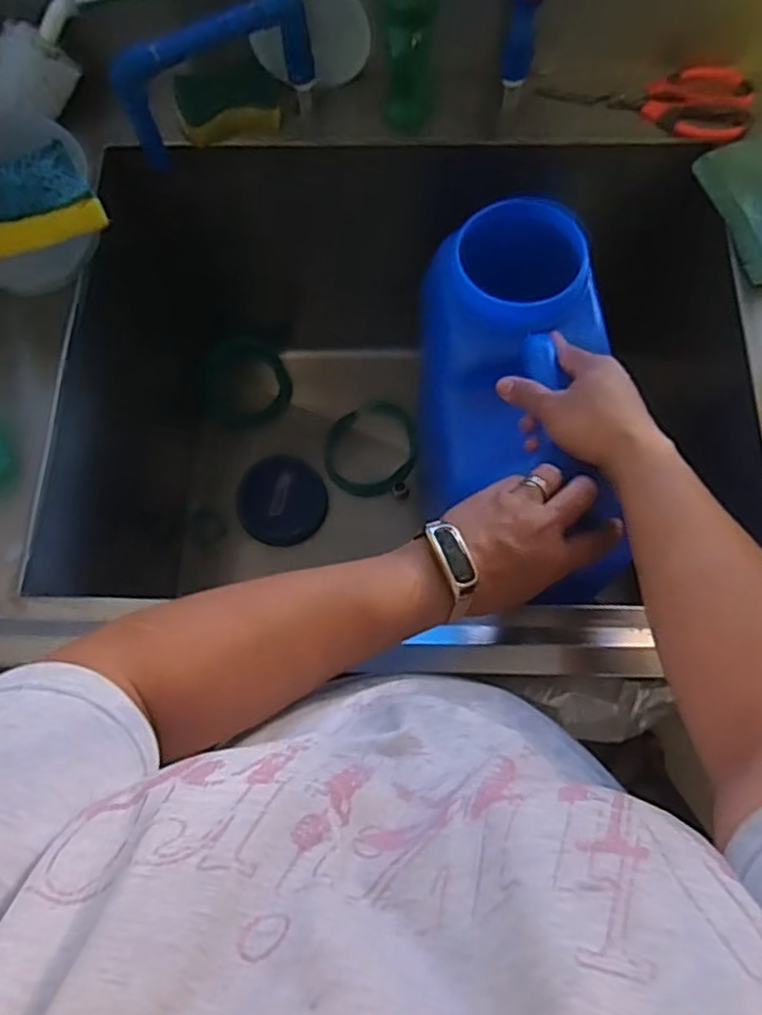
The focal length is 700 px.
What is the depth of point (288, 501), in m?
0.94
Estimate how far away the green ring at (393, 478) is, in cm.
98.3
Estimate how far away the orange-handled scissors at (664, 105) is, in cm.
69.4
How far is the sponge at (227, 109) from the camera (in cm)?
68.8
